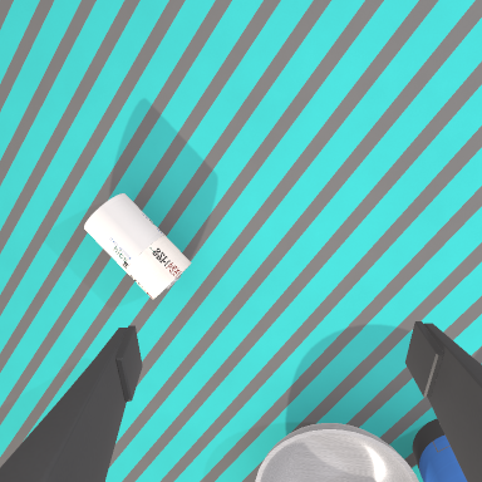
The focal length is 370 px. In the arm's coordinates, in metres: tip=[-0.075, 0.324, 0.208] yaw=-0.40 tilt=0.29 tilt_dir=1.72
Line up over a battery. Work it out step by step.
Battery: at (137, 245)
Where the gripper would land: (286, 251)
Offset right in the image ≈ -0.085 m
Offset up in the image ≈ 0.009 m
Image right, in the arm's axes = (cos(yaw), sin(yaw)) = (cos(-0.40), sin(-0.40)) = (0.921, -0.389)
Image up, in the arm's axes = (-sin(yaw), cos(yaw)) = (0.389, 0.921)
Move = offset right × image right + offset up × image up = -0.085 × (0.921, -0.389) + 0.009 × (0.389, 0.921) = (-0.075, 0.041) m
Target = tip + move = (-0.075, 0.324) + (-0.075, 0.041) = (-0.150, 0.365) m
Length of the move = √((-0.075)² + 0.041²) = 0.085 m
Lined up before moving (within 0.02 m)? 0.085 ≥ 0.02, so no
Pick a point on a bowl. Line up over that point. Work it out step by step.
Bowl: at (334, 457)
Where the gripper would land: (286, 251)
Offset right in the image ≈ 0.036 m
Offset up in the image ≈ -0.147 m
Image right, in the arm's axes = (cos(yaw), sin(yaw)) = (cos(-0.40), sin(-0.40)) = (0.921, -0.389)
Image up, in the arm's axes = (-sin(yaw), cos(yaw)) = (0.389, 0.921)
Move = offset right × image right + offset up × image up = 0.036 × (0.921, -0.389) + (-0.147) × (0.389, 0.921) = (-0.024, -0.149) m
Target = tip + move = (-0.075, 0.324) + (-0.024, -0.149) = (-0.099, 0.175) m
Length of the move = √((-0.024)² + (-0.149)²) = 0.151 m
Lined up before moving (within 0.02 m)? 0.151 ≥ 0.02, so no
